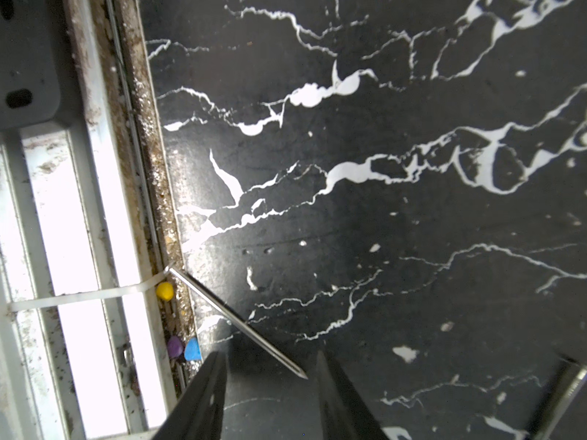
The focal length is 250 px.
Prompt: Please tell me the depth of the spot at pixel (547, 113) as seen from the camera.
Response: Close to 11.0 cm.

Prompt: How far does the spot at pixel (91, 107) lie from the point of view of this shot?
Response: That's 9.2 cm.

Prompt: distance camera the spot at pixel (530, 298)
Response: Around 11.4 cm.

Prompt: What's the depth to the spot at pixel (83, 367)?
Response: It's 10.1 cm away.

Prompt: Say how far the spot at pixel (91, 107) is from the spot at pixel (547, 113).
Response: approx 18.4 cm

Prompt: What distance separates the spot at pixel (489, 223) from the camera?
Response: About 11.1 cm from the camera.

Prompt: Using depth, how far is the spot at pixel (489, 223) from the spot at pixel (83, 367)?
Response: Around 18.5 cm, point to point.

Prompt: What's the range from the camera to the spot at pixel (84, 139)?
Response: Roughly 9.5 cm from the viewpoint.

